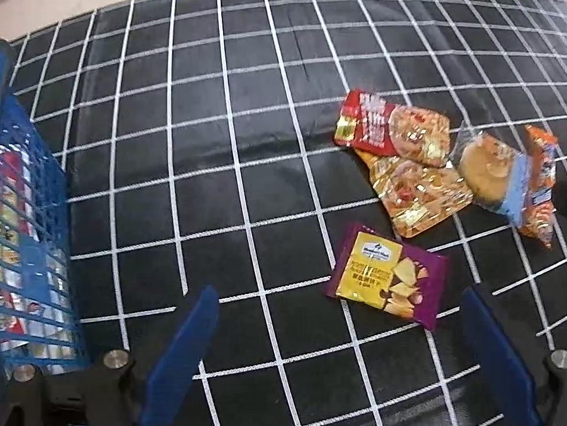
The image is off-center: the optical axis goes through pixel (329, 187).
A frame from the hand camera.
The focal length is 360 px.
Find the red snack pouch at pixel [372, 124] in the camera frame (x forward, y right, z up) and report its coordinates in m.
Answer: (0.277, 0.027, 0.050)
